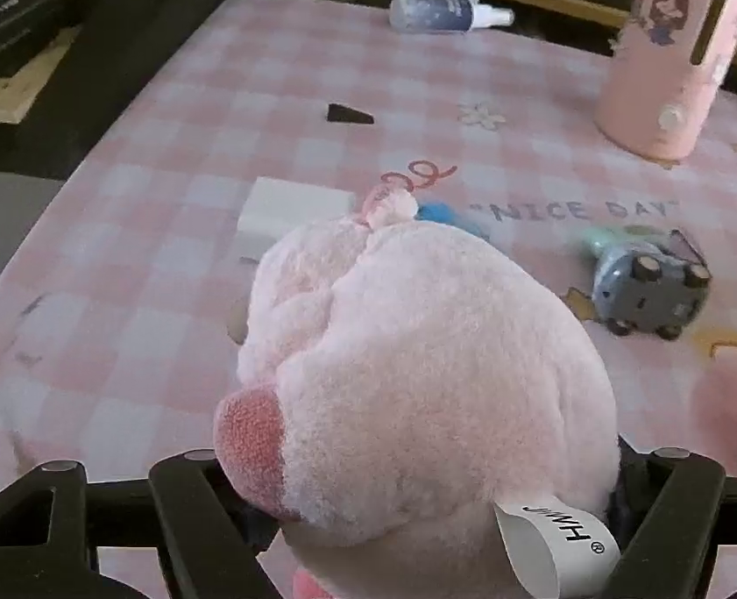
Going by depth from the camera, is the big pale pink plush pig seen at (422, 397) the nearer one relative to point (141, 236)? Reply YES or NO.
YES.
distance camera point (567, 260)
354 millimetres.
Please report the distance between the lens and the pink checked tablecloth seen at (194, 187).
360 millimetres.
how far away is the pink checked tablecloth seen at (194, 187) from the big pale pink plush pig seen at (422, 397)
293 millimetres.
Distance, point (582, 187) to point (141, 236)?
275 millimetres.
